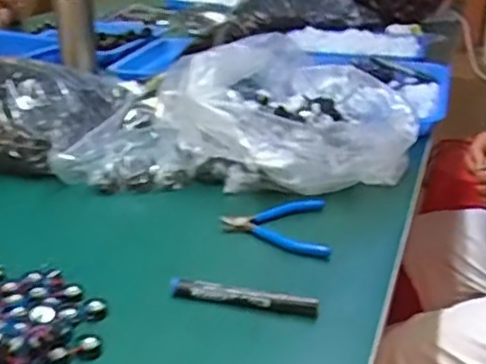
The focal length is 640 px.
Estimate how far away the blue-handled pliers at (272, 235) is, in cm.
70.4
